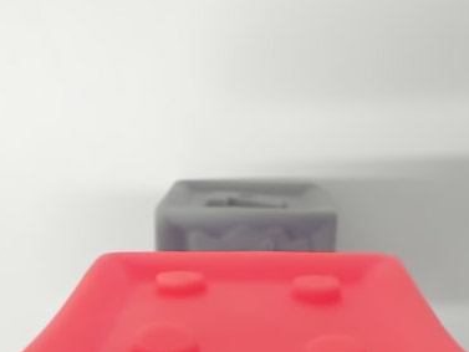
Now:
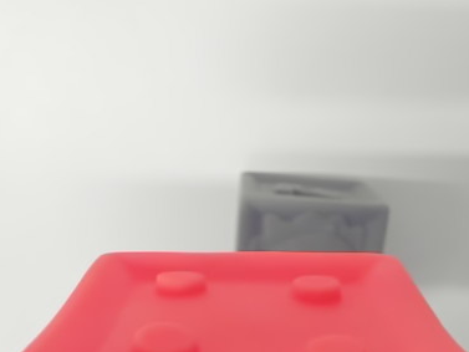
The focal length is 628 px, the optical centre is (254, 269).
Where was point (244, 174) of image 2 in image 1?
[177, 183]
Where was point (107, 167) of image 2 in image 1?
[19, 184]
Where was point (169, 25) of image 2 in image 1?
[76, 14]
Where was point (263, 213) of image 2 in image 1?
[187, 229]
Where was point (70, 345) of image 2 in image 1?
on the gripper
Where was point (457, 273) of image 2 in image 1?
[433, 283]
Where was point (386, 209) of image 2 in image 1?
[334, 217]
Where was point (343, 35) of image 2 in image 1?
[280, 15]
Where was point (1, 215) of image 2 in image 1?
out of view
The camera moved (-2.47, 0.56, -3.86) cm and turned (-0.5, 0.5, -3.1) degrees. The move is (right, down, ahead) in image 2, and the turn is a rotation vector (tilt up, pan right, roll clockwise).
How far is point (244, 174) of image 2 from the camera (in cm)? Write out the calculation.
Match in image 1: (177, 183)
Lens distortion: small
Without the rotation = (177, 183) rotated by (0.5, -0.5, 3.1) degrees = (176, 173)
Disparity in x = 176 - 244 = -68 px
Pixels from centre = 176 - 254 = -78 px
Depth = (focal length * move right - pixels from centre * move ahead) / disparity = (628 * (-2.47) - (-78) * (-3.86)) / (-68) = (-1551.16 - 301.08) / (-68) = -1852.24 / (-68) = 27.2 cm
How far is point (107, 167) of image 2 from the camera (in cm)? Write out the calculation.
Match in image 1: (19, 184)
Lens distortion: small
Without the rotation = (19, 184) rotated by (0.5, -0.5, 3.1) degrees = (18, 165)
Disparity in x = 18 - 107 = -89 px
Pixels from centre = 18 - 254 = -236 px
Depth = (focal length * move right - pixels from centre * move ahead) / disparity = (628 * (-2.47) - (-236) * (-3.86)) / (-89) = (-1551.16 - 910.96) / (-89) = -2462.12 / (-89) = 27.7 cm
